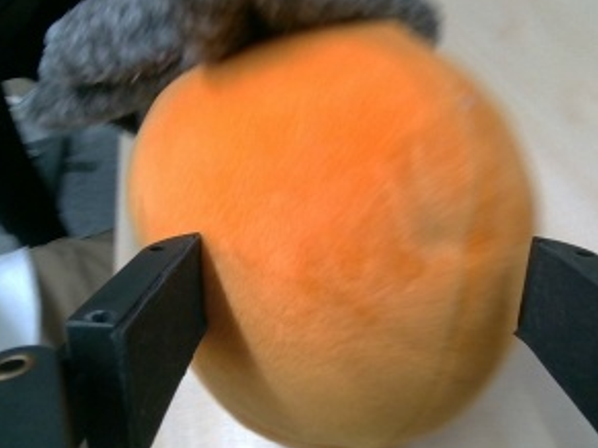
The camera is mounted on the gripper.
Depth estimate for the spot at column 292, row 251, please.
0.089 meters

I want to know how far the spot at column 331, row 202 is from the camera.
0.099 meters

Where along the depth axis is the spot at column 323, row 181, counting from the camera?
0.101 meters

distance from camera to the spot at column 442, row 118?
0.103 meters

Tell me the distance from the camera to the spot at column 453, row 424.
0.147 meters

